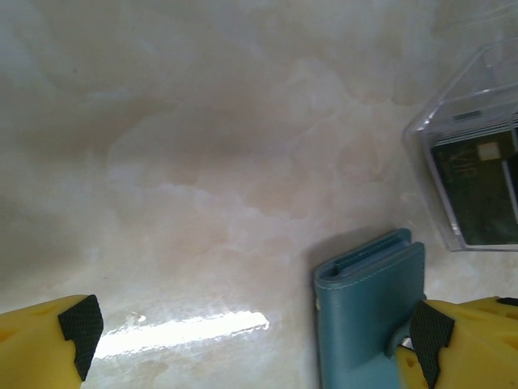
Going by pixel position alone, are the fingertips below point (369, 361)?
No

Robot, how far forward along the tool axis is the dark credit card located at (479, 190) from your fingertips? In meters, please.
About 0.099 m

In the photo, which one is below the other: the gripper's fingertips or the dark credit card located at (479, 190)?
The gripper's fingertips

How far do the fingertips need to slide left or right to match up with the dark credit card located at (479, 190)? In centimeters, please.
Right 13.0 cm

